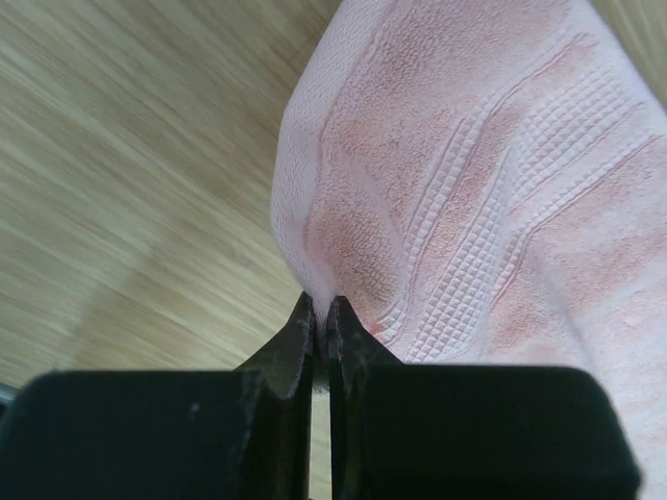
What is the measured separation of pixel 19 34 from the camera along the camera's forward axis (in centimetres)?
13.2

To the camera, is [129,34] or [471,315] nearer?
[129,34]

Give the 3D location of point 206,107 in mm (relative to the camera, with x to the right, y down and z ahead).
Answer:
(-47, -53, 151)

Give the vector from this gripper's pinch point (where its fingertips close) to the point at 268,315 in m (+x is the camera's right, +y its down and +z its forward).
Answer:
(-0.031, 0.014, 0.062)

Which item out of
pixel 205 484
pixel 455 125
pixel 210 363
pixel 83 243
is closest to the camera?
pixel 205 484

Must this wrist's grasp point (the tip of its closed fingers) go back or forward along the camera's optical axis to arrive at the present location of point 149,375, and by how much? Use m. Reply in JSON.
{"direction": "back", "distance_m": 0.116}

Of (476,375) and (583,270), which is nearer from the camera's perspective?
(476,375)

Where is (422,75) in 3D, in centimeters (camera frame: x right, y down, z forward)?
(3.2, -6.4, 14.8)

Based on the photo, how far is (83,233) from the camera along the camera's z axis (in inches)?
6.90

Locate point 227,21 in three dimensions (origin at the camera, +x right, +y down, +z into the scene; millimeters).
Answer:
(-36, -77, 135)

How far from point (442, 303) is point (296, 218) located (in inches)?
3.05

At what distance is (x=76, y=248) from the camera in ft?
0.587

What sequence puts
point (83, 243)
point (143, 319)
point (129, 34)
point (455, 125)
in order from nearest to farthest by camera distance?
point (129, 34) < point (455, 125) < point (83, 243) < point (143, 319)

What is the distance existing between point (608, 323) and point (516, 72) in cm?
14.8

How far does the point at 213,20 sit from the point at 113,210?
8.7cm

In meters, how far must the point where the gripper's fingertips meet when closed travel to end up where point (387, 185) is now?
0.053

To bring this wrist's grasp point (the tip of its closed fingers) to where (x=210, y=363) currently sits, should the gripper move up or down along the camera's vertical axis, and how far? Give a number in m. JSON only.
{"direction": "down", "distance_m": 0.044}

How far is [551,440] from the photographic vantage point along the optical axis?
0.031m

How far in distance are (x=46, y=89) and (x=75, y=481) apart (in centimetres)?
15.9

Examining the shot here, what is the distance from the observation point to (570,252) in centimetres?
19.1

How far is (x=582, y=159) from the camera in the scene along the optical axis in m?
0.169

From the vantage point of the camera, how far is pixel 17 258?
0.179 metres

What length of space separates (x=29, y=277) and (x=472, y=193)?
20.1 cm

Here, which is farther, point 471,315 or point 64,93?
point 471,315

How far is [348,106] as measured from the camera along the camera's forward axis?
0.488 ft

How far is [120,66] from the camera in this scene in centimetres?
14.0
